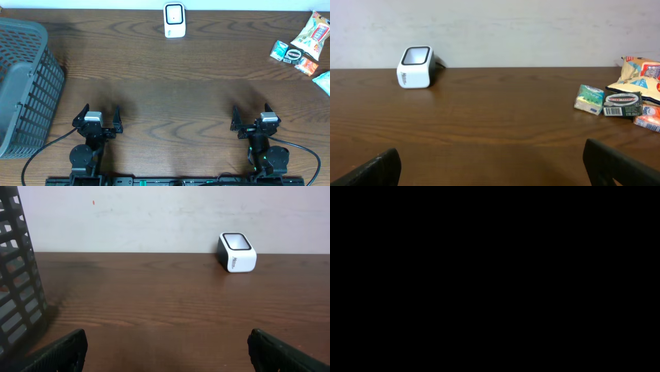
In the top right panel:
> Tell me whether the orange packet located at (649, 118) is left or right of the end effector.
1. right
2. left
1
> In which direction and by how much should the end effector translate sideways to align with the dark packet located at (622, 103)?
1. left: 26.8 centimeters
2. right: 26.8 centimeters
2
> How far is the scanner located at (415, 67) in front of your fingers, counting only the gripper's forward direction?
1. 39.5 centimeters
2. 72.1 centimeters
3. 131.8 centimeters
1
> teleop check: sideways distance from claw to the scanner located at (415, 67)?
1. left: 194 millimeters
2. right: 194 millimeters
1
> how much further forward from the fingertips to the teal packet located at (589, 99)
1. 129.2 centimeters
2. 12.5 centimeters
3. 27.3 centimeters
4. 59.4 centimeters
3
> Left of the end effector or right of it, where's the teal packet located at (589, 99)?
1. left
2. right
2
